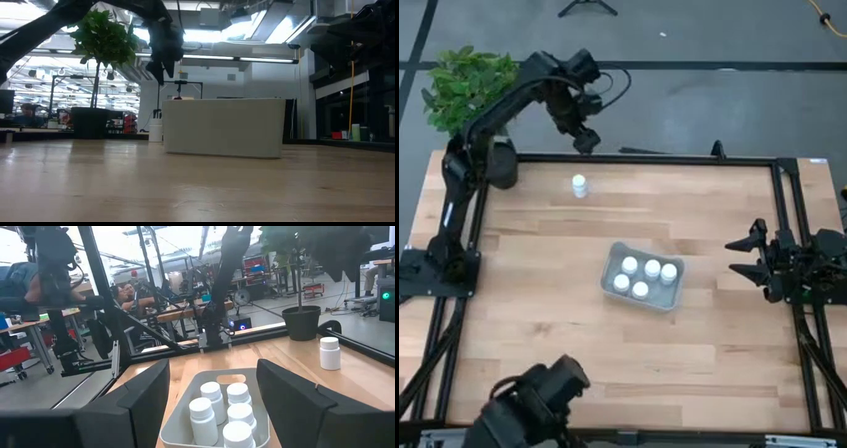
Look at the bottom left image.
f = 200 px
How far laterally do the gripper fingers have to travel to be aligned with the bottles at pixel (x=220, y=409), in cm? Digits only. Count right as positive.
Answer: +3
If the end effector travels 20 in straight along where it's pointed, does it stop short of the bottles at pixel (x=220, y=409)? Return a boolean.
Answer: false
